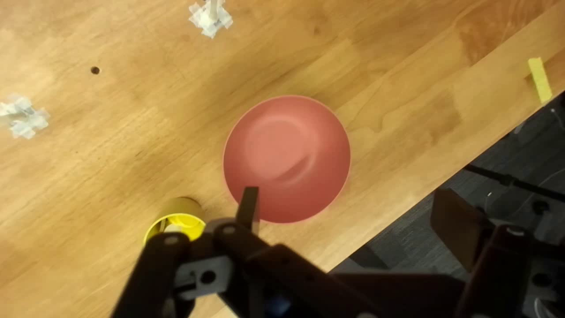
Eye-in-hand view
Question: Which sits further from the lens, the dark floor near (x=408, y=236) or the surface at (x=183, y=216)?
Answer: the dark floor near (x=408, y=236)

Question: Range to the surface at (x=235, y=250) in meters?
Answer: 0.10 meters

Question: Can you tell how far the surface at (x=18, y=293) is from the camera in meters?
Answer: 0.43 meters

Question: please estimate depth for the surface at (x=50, y=172)
(in meters)
Answer: 0.40 meters

Question: Which one is closer to the lens, the surface at (x=472, y=289) or the surface at (x=376, y=51), in this image?
Answer: the surface at (x=472, y=289)

